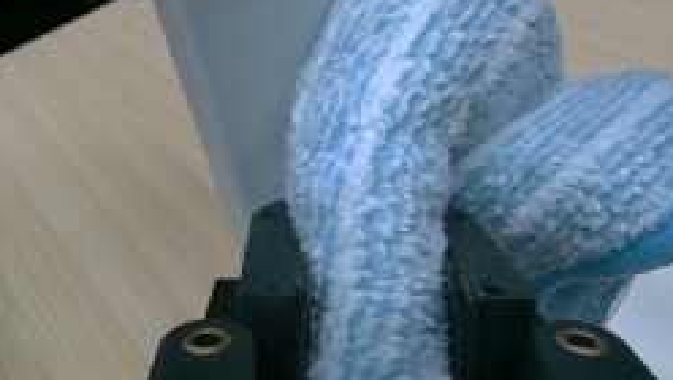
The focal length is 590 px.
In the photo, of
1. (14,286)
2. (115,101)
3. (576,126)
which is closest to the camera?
(576,126)

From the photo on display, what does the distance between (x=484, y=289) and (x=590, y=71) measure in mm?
316

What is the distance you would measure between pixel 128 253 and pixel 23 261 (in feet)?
0.195

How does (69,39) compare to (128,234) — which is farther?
(69,39)

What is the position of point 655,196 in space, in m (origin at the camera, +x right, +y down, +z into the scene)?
(0.049, 0.001, 0.093)

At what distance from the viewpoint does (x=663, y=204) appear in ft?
0.305

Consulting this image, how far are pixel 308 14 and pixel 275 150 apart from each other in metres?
0.026

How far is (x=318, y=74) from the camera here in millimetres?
98

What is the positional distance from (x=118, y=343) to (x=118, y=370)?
14mm

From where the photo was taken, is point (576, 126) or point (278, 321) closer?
point (278, 321)

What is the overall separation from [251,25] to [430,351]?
0.185ft

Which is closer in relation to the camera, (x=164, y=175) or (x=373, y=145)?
(x=373, y=145)

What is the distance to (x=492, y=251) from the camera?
8.6 cm

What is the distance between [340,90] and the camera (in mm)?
94

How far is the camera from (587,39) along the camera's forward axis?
37.7cm

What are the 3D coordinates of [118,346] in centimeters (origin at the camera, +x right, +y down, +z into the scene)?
(-9.8, 7.0, 25.7)

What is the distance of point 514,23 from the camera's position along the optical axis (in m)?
0.097

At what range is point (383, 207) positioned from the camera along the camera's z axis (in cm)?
8.6

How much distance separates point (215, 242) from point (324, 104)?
8.32 inches

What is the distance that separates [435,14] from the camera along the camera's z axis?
0.305 ft

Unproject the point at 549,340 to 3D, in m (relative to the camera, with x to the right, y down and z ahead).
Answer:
(0.026, 0.018, 0.072)

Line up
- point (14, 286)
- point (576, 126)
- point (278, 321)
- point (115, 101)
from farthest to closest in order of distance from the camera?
point (115, 101) → point (14, 286) → point (576, 126) → point (278, 321)

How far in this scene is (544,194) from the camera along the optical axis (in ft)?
0.317
